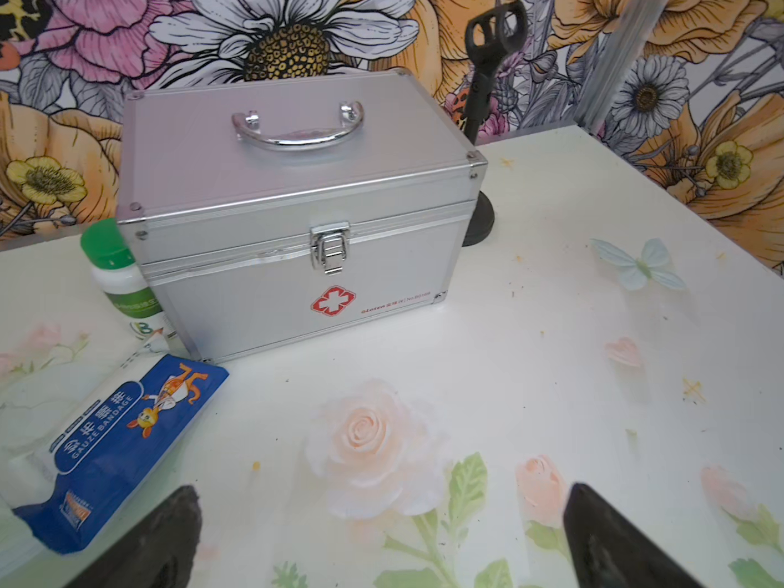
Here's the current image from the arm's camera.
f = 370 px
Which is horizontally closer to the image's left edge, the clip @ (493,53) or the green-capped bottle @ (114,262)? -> the green-capped bottle
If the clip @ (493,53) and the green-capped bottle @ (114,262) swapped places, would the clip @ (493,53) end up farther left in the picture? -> yes
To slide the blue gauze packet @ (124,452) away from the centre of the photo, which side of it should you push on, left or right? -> right
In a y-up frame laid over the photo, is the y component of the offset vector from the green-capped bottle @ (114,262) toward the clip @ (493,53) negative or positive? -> positive
